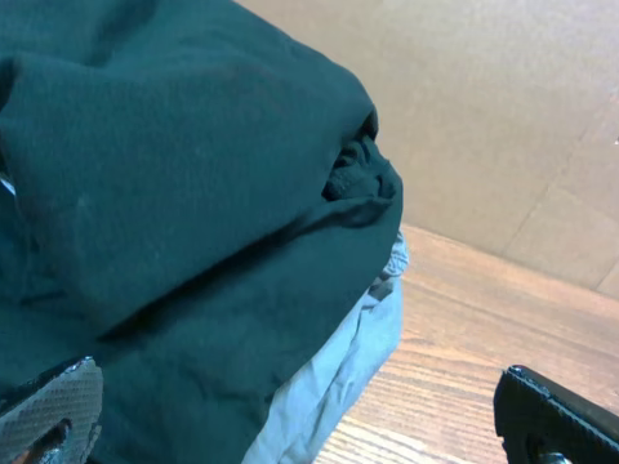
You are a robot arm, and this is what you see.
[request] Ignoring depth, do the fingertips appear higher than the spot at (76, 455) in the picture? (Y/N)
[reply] Y.
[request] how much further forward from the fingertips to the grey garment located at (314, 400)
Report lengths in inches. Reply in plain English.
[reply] The grey garment located at (314, 400) lies ahead of the gripper tips, along the gripper axis, by 3 in.
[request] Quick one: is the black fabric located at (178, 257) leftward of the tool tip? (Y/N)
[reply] Y
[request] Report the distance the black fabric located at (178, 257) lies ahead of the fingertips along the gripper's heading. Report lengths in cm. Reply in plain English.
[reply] Along the gripper's pointing direction, the black fabric located at (178, 257) lies ahead of the fingertips by 5 cm.
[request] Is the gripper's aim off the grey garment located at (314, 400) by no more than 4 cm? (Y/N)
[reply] N
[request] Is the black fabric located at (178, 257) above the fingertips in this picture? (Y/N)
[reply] Y.
